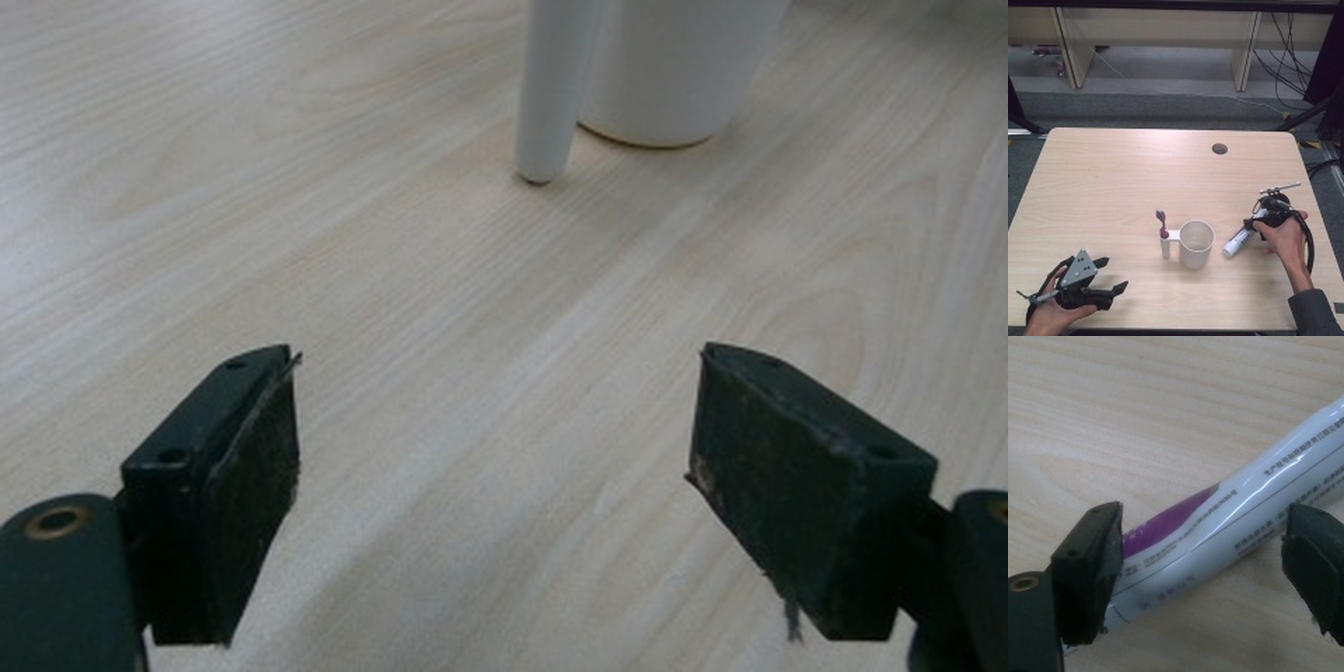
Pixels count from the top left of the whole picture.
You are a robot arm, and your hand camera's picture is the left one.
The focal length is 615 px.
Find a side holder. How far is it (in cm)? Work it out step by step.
Pixel: (551, 85)
Endpoints: (522, 83), (581, 95)
Size in pixels = √((581 - 522)² + (95 - 83)²) = 60 px
True size ≈ 1.7 cm
Depth = focal length × true size / size in pixels = 615 × 1.7 / 60 = 17.4 cm
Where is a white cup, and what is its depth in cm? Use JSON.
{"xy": [676, 72], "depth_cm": 19.4}
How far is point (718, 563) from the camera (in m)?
0.132
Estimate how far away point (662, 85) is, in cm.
19.8
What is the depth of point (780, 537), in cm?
7.7
